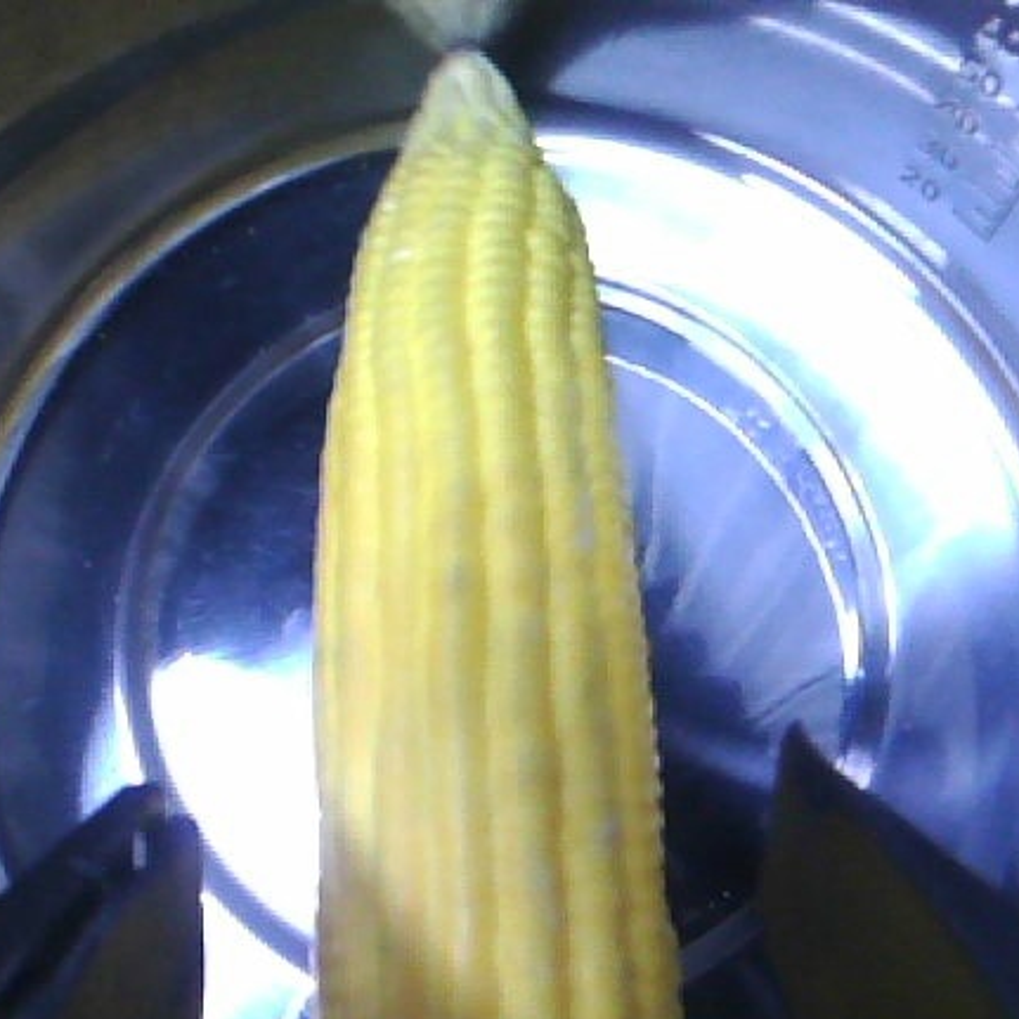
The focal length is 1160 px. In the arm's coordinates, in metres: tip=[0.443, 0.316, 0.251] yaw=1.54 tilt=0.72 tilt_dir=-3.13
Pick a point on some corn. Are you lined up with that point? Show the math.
Corn: at (497, 686)
Where the gripper would land, going straight down: (483, 859)
Offset right in the picture: about 0.002 m
Offset up in the picture: about 0.015 m
Picture right, in the arm's axes = (cos(yaw), sin(yaw)) = (cos(1.54), sin(1.54)) = (0.031, 1.000)
Picture up, in the arm's axes = (-sin(yaw), cos(yaw)) = (-1.000, 0.031)
Move = offset right * picture right + offset up * picture up = 0.002 * (0.031, 1.000) + 0.015 * (-1.000, 0.031) = (-0.015, 0.002) m
Target = tip + move = (0.443, 0.316) + (-0.015, 0.002) = (0.428, 0.318) m
Distance to move = sqrt((-0.015)^2 + 0.002^2) = 0.015 m
Lined up (within 0.02 m)? 0.015 < 0.02, so yes
